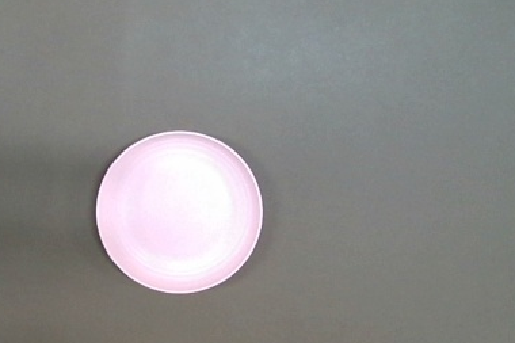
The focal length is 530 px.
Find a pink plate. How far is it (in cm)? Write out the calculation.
Location: (179, 202)
Opposite edges: (96, 212), (262, 212)
Size in the image = 262 - 96 = 166 px
Physical size ≈ 19.7 cm
Distance = focal length * physical size / size in the image = 530 * 19.7 / 166 = 62.9 cm
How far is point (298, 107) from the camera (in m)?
0.623
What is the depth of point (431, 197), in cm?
63.7
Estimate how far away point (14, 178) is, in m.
0.643
